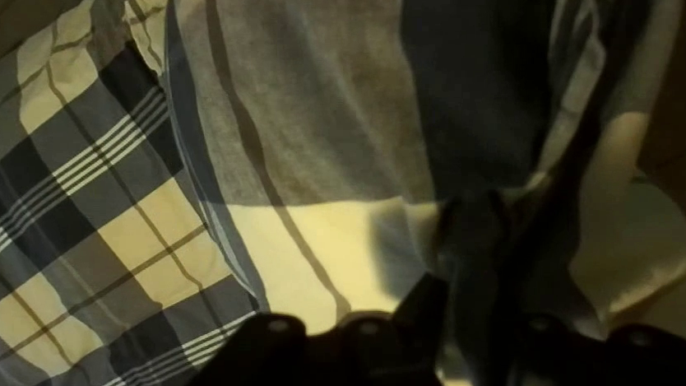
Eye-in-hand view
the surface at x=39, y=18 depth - 1664mm
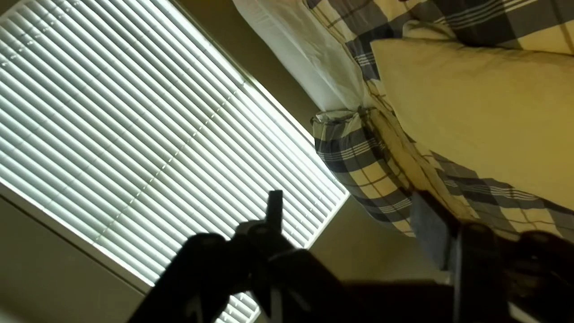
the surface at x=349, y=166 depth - 1303mm
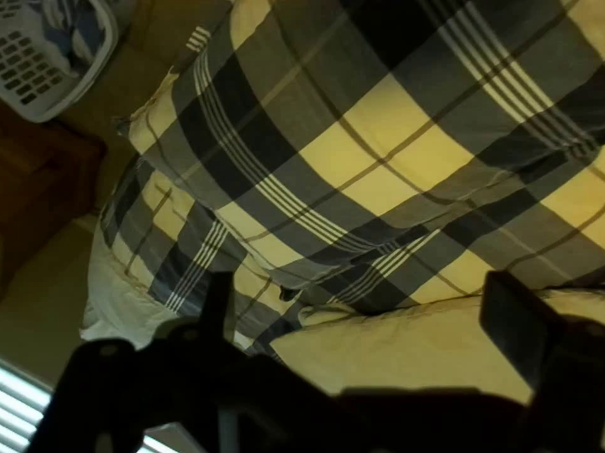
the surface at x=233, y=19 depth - 579mm
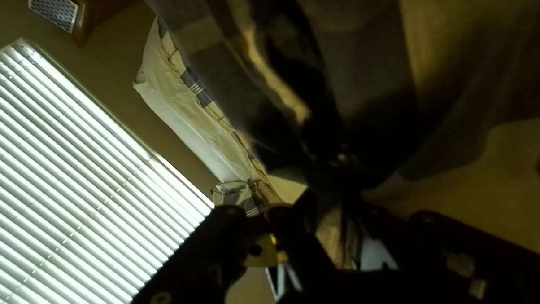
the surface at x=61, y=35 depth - 1705mm
